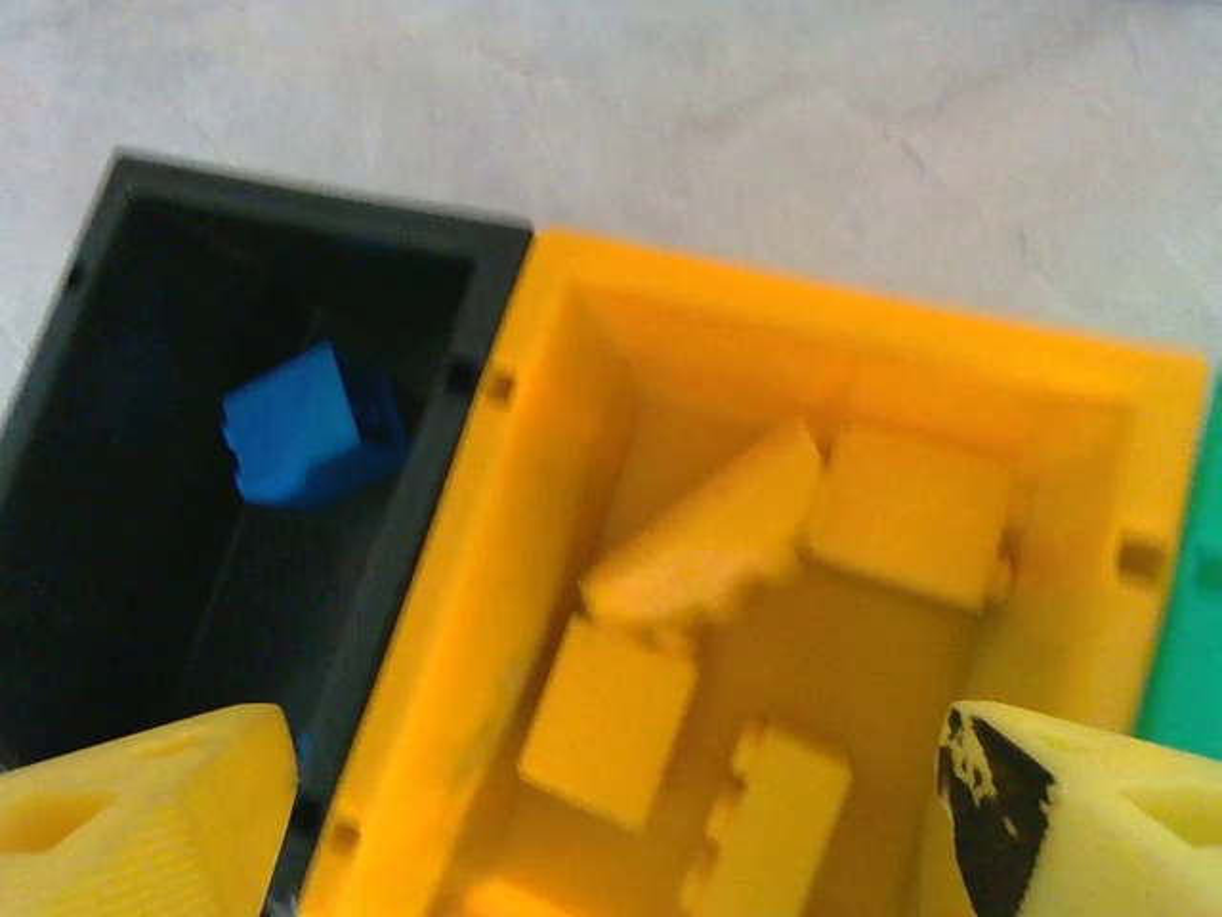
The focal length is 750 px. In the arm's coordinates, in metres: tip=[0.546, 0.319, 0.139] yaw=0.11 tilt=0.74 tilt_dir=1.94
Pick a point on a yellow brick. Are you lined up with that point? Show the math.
Yellow brick: at (608, 717)
Where the gripper would land, going straight down: (696, 704)
Error right in the image ≈ -0.019 m
Error up in the image ≈ -0.003 m
Image right, in the arm's axes = (cos(yaw), sin(yaw)) = (cos(0.11), sin(0.11)) = (0.994, 0.110)
Image up, in the arm's axes = (-sin(yaw), cos(yaw)) = (-0.110, 0.994)
Move = error right × image right + error up × image up = -0.019 × (0.994, 0.110) + (-0.003) × (-0.110, 0.994) = (-0.019, -0.005) m
Target = tip + move = (0.546, 0.319) + (-0.019, -0.005) = (0.527, 0.314) m
Distance to move = √((-0.019)² + (-0.005)²) = 0.01965 m
Lined up (within 0.02 m)? 0.01965 < 0.02, so yes
